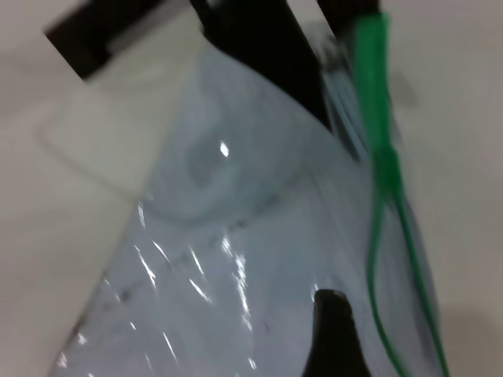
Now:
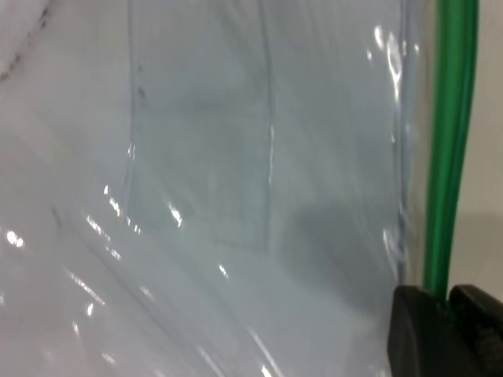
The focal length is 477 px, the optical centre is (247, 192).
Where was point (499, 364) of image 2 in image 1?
on the gripper
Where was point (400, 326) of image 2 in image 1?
on the gripper
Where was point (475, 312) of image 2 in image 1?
on the gripper
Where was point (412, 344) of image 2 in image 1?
on the gripper
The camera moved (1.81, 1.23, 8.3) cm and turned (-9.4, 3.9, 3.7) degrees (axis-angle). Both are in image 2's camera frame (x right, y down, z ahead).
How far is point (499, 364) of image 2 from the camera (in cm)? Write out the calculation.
Same point in image 1: it moves with the camera, so can't triangulate
Depth by eye ≈ 10.4 cm
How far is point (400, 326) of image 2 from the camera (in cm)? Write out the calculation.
Same point in image 1: it moves with the camera, so can't triangulate
Depth by eye ≈ 11.3 cm
